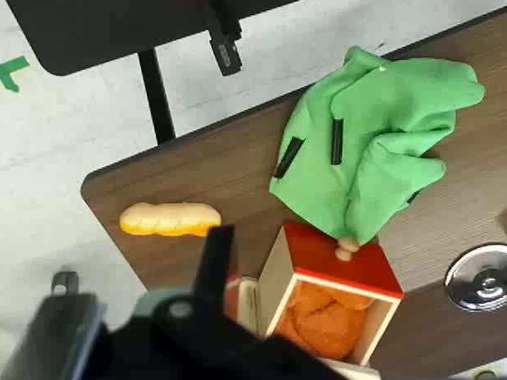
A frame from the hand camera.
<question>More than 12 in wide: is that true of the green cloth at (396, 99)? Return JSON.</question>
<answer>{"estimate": false}</answer>
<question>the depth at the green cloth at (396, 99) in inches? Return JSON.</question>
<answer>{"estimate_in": 22}</answer>
